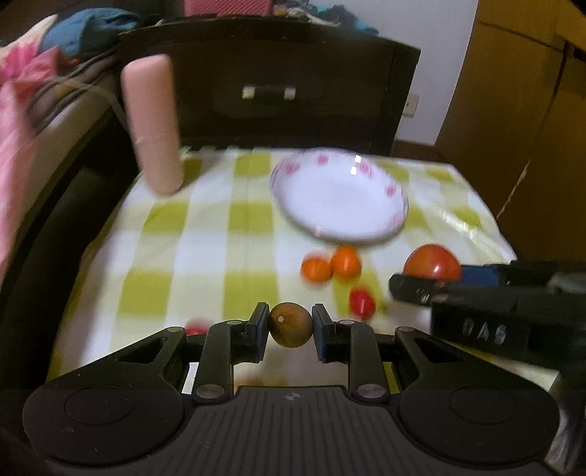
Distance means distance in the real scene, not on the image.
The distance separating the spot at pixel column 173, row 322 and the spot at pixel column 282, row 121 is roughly 40.6 cm.
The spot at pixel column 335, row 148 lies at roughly 54.0 cm from the camera.
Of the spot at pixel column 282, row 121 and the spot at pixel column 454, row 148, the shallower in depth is the spot at pixel column 282, row 121.
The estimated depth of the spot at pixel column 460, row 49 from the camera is 67.2 cm.
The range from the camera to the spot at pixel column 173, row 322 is 23.7 cm.
